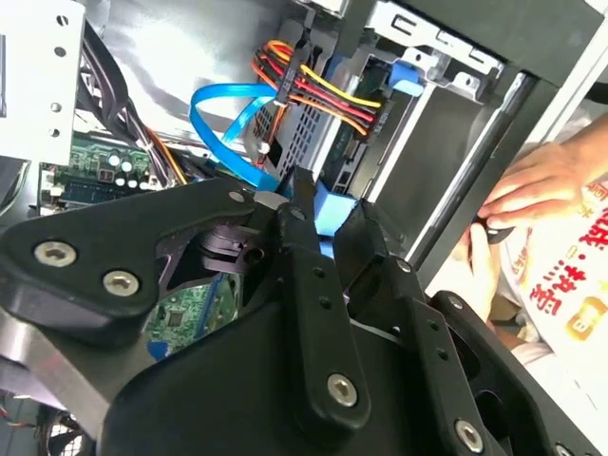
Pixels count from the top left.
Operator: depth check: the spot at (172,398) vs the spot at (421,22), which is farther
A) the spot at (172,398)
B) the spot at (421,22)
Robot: B
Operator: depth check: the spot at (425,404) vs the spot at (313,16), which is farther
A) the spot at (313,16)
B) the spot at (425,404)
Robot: A
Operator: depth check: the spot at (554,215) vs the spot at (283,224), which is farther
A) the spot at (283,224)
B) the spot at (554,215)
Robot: B
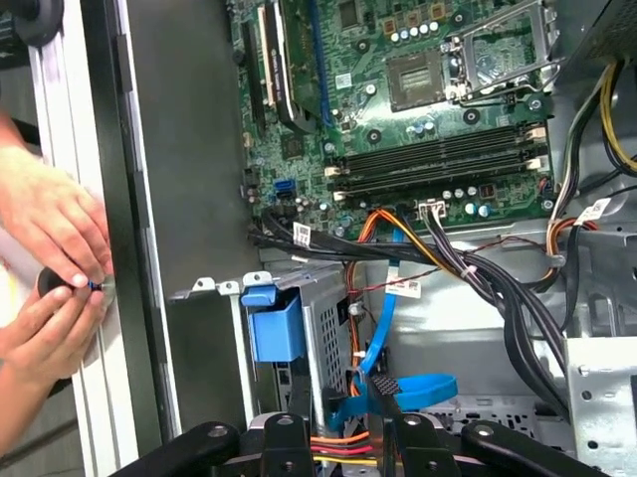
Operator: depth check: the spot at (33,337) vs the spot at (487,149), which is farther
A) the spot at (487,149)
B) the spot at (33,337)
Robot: B
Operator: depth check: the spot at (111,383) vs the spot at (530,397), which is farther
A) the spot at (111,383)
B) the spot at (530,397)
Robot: A
